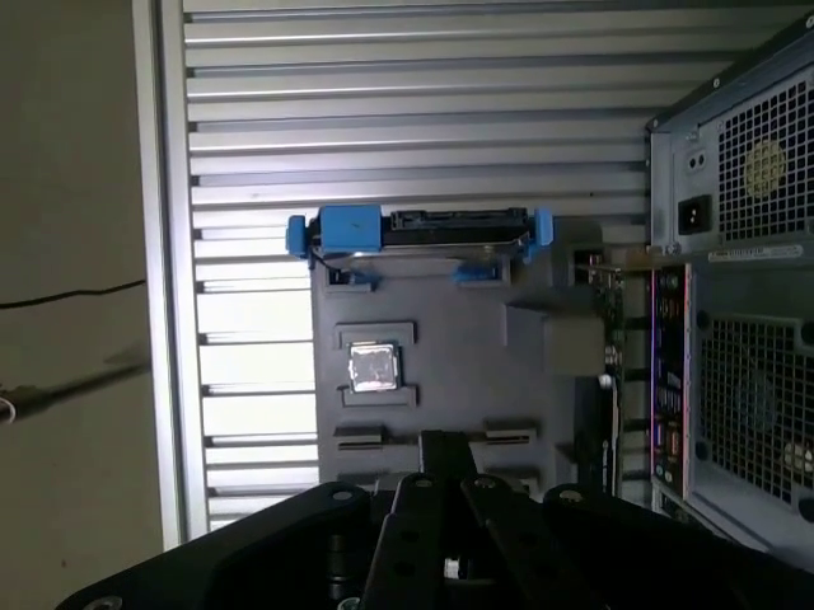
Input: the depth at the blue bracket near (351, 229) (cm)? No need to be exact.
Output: 22 cm
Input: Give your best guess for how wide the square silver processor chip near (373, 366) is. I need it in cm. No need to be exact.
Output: 4 cm
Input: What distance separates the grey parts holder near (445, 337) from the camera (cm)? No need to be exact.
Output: 37 cm
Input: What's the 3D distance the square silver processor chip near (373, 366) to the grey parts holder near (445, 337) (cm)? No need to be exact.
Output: 6 cm
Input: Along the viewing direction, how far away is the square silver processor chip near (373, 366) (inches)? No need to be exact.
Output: 14 in
